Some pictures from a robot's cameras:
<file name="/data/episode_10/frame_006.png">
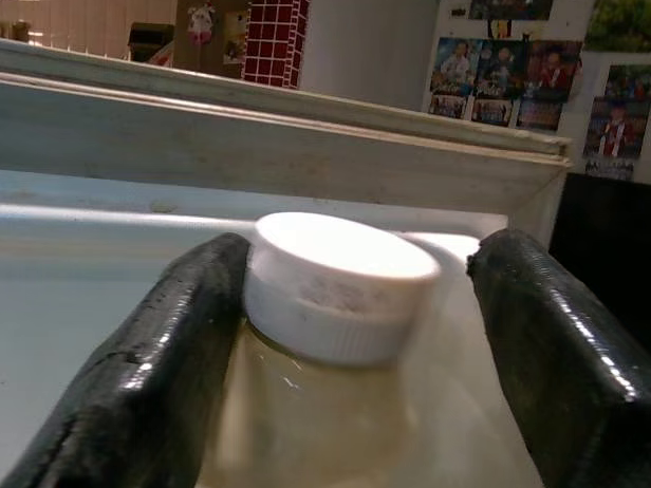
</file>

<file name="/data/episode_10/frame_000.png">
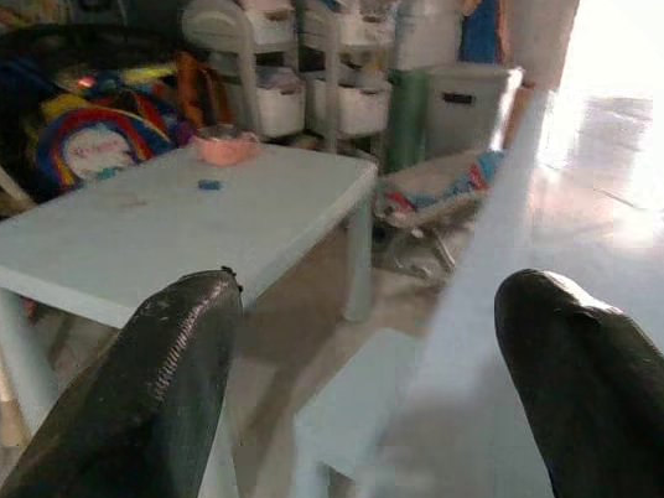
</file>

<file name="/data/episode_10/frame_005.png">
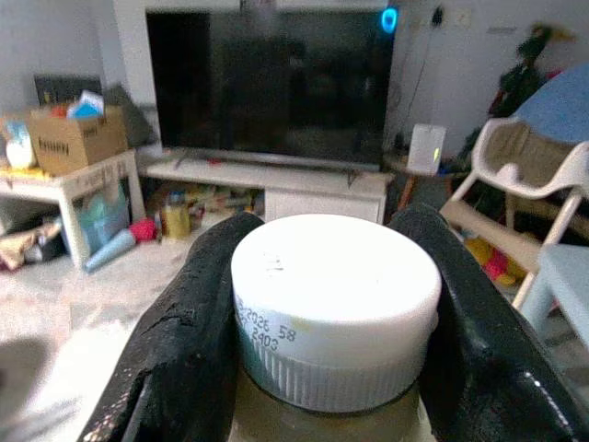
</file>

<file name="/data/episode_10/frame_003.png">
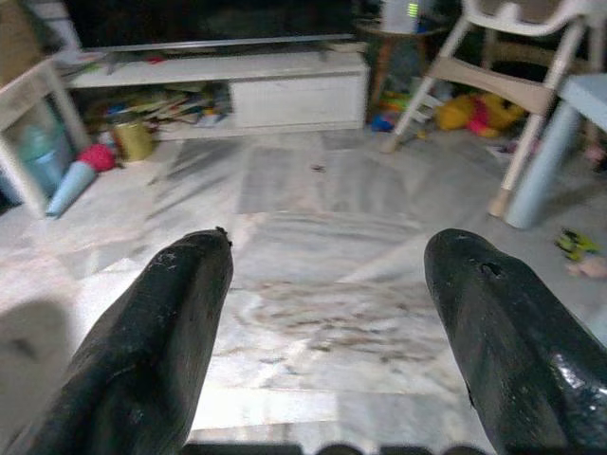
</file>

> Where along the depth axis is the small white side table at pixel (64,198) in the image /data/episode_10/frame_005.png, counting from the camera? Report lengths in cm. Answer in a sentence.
As far as I can tell, the small white side table at pixel (64,198) in the image /data/episode_10/frame_005.png is 136.3 cm from the camera.
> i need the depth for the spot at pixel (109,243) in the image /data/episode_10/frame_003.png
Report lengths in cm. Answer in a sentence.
The z-distance from the camera to the spot at pixel (109,243) in the image /data/episode_10/frame_003.png is 119.0 cm.
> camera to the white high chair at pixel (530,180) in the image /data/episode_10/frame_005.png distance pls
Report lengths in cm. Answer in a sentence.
Along the camera's viewing axis, the white high chair at pixel (530,180) in the image /data/episode_10/frame_005.png is 108.0 cm out.
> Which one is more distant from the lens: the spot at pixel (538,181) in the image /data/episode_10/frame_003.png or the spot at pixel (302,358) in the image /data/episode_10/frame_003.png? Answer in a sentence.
Comparing the spot at pixel (302,358) in the image /data/episode_10/frame_003.png and the spot at pixel (538,181) in the image /data/episode_10/frame_003.png, the more distant object is the spot at pixel (538,181) in the image /data/episode_10/frame_003.png.
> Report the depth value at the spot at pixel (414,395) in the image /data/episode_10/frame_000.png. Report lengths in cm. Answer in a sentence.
In camera coordinates, the spot at pixel (414,395) in the image /data/episode_10/frame_000.png has a depth of 15.5 cm.
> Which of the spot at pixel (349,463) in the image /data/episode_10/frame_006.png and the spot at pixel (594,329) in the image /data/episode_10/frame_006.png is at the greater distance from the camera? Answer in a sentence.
For the spot at pixel (349,463) in the image /data/episode_10/frame_006.png versus the spot at pixel (594,329) in the image /data/episode_10/frame_006.png, the deeper object is the spot at pixel (349,463) in the image /data/episode_10/frame_006.png.
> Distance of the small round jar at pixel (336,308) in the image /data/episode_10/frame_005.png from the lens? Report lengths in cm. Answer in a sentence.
In camera coordinates, the small round jar at pixel (336,308) in the image /data/episode_10/frame_005.png has a depth of 5.6 cm.
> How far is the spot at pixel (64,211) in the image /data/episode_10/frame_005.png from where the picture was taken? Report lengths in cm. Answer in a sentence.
The spot at pixel (64,211) in the image /data/episode_10/frame_005.png appears at a camera distance of 138.3 cm.
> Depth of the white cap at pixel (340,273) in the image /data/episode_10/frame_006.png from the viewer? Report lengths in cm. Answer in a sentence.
The distance from the camera to the white cap at pixel (340,273) in the image /data/episode_10/frame_006.png is 7.9 cm.
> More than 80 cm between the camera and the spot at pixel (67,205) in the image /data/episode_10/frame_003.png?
Yes
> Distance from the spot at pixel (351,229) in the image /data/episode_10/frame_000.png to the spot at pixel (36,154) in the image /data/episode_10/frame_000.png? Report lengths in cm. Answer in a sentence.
Measured in 3D, the distance from the spot at pixel (36,154) in the image /data/episode_10/frame_000.png to the spot at pixel (351,229) in the image /data/episode_10/frame_000.png is 72.7 cm.
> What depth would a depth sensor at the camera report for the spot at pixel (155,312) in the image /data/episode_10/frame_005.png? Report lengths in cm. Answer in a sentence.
Relative to the camera, the spot at pixel (155,312) in the image /data/episode_10/frame_005.png sits at a depth of 6.3 cm.
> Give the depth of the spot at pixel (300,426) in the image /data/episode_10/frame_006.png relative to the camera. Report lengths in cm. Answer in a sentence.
The distance between the lens and the spot at pixel (300,426) in the image /data/episode_10/frame_006.png is 8.6 cm.
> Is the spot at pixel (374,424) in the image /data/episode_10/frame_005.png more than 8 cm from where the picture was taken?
No
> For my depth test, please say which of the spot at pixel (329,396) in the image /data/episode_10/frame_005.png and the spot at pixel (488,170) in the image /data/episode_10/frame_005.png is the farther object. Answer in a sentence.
Of the spot at pixel (329,396) in the image /data/episode_10/frame_005.png and the spot at pixel (488,170) in the image /data/episode_10/frame_005.png, the one sitting further away is the spot at pixel (488,170) in the image /data/episode_10/frame_005.png.
